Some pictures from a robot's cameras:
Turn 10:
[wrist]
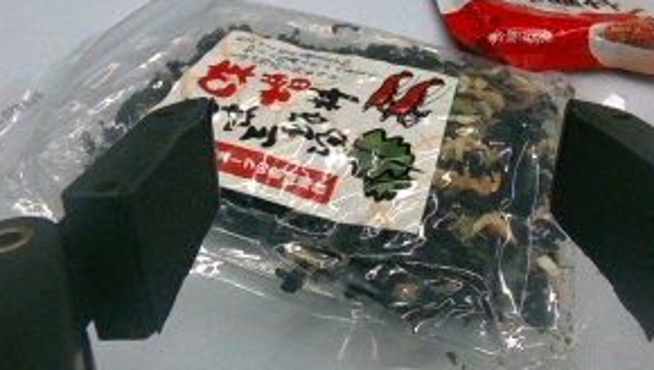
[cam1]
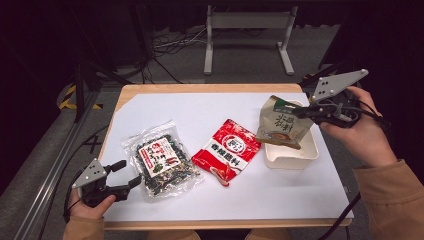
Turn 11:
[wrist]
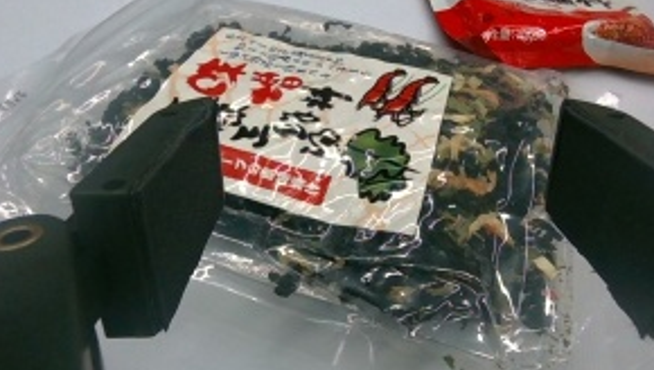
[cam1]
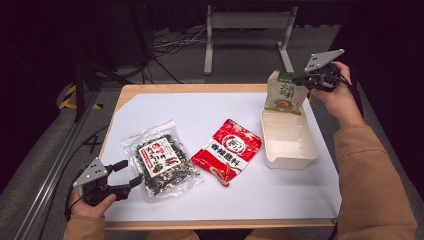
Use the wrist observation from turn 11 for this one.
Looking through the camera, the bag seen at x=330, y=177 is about 7.3 inches away.
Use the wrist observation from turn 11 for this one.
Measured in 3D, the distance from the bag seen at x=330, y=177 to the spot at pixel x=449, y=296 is 2.4 inches.
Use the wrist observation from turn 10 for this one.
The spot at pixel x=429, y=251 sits 6.7 inches from the camera.
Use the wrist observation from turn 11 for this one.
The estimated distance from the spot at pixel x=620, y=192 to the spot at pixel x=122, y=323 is 3.4 inches.
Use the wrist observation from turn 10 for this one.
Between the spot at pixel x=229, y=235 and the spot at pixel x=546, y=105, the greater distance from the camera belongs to the spot at pixel x=546, y=105.
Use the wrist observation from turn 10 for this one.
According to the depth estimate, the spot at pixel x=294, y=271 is 6.7 inches from the camera.
